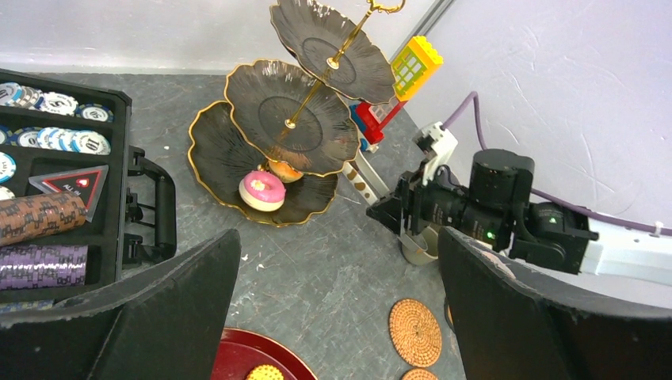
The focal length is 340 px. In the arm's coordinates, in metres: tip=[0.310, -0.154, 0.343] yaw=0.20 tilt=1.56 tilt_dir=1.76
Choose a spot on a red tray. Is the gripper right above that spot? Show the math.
Red tray: pixel (248, 350)
Where the gripper would land: (195, 373)
Offset right in the picture ≈ 0.053 m
Offset up in the picture ≈ 0.029 m
Picture right, in the arm's axes = (cos(yaw), sin(yaw)) = (cos(0.20), sin(0.20)) = (0.980, 0.199)
Picture up, in the arm's axes = (-sin(yaw), cos(yaw)) = (-0.199, 0.980)
Move = offset right · picture right + offset up · picture up = 0.053 · (0.980, 0.199) + 0.029 · (-0.199, 0.980) = (0.046, 0.039) m
Target = tip + move = (0.310, -0.154) + (0.046, 0.039) = (0.356, -0.115) m
Distance to move = √(0.046² + 0.039²) = 0.060 m
Lined up (within 0.02 m)? 0.060 ≥ 0.02, so no
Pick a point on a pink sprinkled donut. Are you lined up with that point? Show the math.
Pink sprinkled donut: pixel (260, 188)
Where the gripper would land: (195, 373)
Offset right in the picture ≈ 0.022 m
Offset up in the picture ≈ 0.235 m
Picture right, in the arm's axes = (cos(yaw), sin(yaw)) = (cos(0.20), sin(0.20)) = (0.980, 0.199)
Picture up, in the arm's axes = (-sin(yaw), cos(yaw)) = (-0.199, 0.980)
Move = offset right · picture right + offset up · picture up = 0.022 · (0.980, 0.199) + 0.235 · (-0.199, 0.980) = (-0.025, 0.235) m
Target = tip + move = (0.310, -0.154) + (-0.025, 0.235) = (0.285, 0.081) m
Distance to move = √((-0.025)² + 0.235²) = 0.236 m
Lined up (within 0.02 m)? 0.236 ≥ 0.02, so no
